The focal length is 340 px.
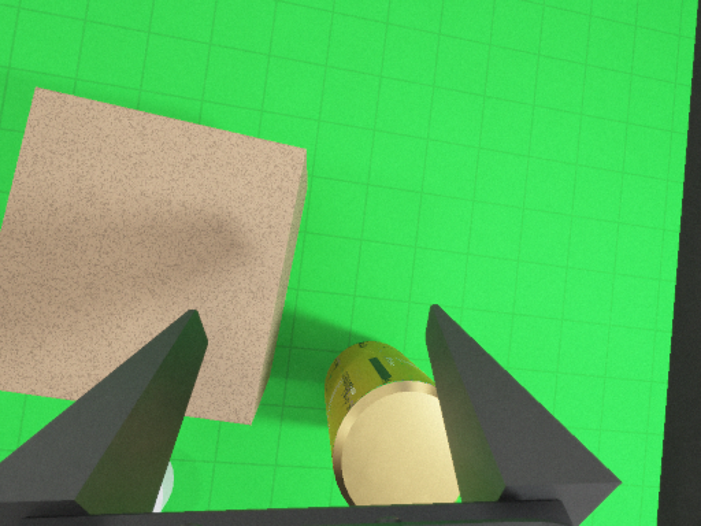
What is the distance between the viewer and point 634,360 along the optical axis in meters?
0.307

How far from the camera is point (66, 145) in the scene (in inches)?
6.95

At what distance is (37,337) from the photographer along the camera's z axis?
0.172 m

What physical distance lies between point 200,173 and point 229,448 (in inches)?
8.21

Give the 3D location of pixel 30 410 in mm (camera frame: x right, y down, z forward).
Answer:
(-233, 107, 249)

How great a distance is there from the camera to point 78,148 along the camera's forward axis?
177 millimetres

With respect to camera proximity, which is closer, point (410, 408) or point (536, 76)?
point (410, 408)

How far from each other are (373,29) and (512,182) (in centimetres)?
17.7

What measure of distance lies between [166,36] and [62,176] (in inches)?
6.35

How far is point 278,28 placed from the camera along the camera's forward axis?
10.93 inches

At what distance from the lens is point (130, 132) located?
0.592 feet

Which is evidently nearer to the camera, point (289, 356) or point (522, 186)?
point (289, 356)

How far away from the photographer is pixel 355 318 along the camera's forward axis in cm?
27.8

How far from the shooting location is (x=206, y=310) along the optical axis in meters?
0.182

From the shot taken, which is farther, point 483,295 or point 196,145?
point 483,295

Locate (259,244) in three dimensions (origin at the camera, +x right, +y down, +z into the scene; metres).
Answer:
(-0.050, -0.010, 0.186)

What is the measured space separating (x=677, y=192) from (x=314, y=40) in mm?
355
